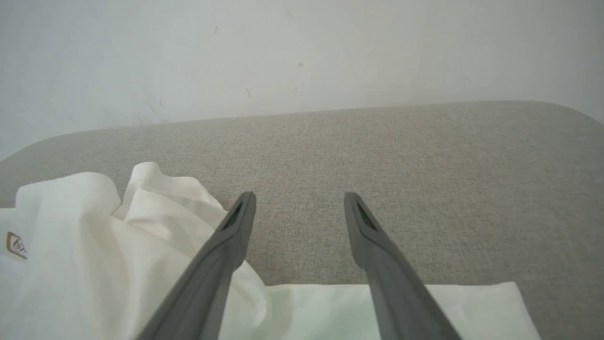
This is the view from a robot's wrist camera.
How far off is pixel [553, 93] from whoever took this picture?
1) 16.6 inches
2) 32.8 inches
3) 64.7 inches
1)
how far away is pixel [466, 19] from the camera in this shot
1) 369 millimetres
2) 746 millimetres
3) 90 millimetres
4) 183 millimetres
1)
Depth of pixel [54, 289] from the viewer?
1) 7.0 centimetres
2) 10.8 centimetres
2)
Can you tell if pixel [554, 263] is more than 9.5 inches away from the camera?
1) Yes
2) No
2)
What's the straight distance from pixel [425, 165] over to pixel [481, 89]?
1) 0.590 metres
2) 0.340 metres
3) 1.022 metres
2)
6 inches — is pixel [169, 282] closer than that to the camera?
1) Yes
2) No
1)
